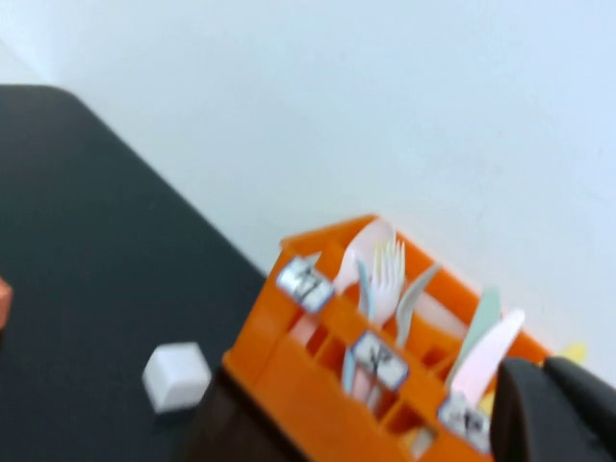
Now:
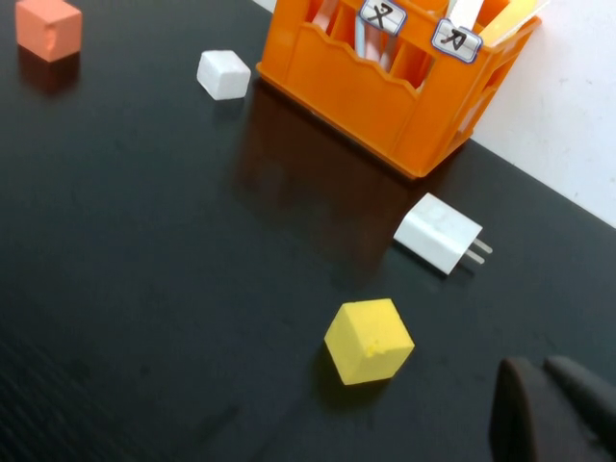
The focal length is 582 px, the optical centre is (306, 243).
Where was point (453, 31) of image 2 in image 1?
[467, 411]
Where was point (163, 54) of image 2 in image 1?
[112, 334]
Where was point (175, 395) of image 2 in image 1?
out of view
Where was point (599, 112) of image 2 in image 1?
out of view
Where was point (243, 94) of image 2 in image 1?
[197, 403]
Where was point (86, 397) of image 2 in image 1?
out of view
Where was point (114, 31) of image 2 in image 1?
[59, 298]
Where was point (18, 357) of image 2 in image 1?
out of view
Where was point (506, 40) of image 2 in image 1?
hidden
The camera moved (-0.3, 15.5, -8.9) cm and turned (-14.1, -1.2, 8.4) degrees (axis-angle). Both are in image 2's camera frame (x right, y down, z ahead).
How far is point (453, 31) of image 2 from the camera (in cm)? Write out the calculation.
Match in image 1: (467, 411)
Lens distortion: small
Corrected for the turn = (467, 411) rotated by (14.1, 1.2, -8.4) degrees = (486, 239)
Shift in y = 239 - 31 = 208 px
Pixels from centre = 239 - 243 = -4 px
Depth = (focal length · move down - pixels from centre · move ahead) / shift = (582 · 15.5 - (-4) · (-8.9)) / 208 = (9021 - 35.6) / 208 = 8985.4 / 208 = 43.2 cm
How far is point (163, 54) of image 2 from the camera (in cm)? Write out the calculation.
Match in image 1: (112, 334)
Lens distortion: small
Corrected for the turn = (112, 334) rotated by (14.1, 1.2, -8.4) degrees = (133, 216)
Shift in y = 216 - 54 = 162 px
Pixels from centre = 216 - 243 = -27 px
Depth = (focal length · move down - pixels from centre · move ahead) / shift = (582 · 15.5 - (-27) · (-8.9)) / 162 = (9021 - 240.3) / 162 = 8780.7 / 162 = 54.2 cm
